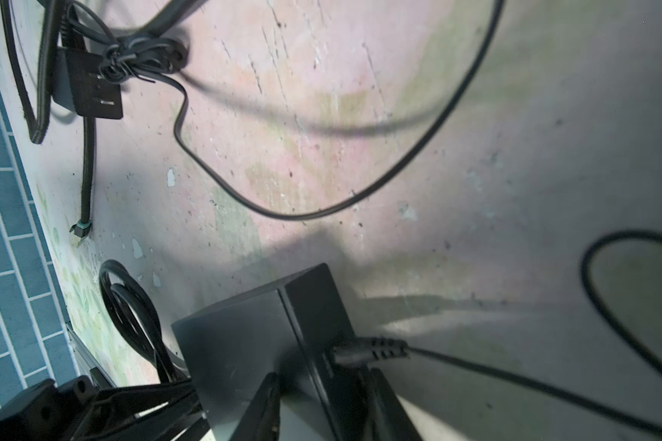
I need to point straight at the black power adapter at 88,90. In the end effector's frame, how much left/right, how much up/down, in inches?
left by 5.6 in; up by 3.6 in
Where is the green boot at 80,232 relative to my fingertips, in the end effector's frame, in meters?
left by 0.258 m; down by 0.033 m; forward by 0.191 m
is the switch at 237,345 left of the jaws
yep
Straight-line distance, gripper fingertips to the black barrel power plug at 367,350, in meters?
0.027 m
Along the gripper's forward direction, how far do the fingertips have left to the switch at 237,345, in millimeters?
9 mm
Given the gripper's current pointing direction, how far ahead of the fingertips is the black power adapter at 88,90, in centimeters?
12.1 cm
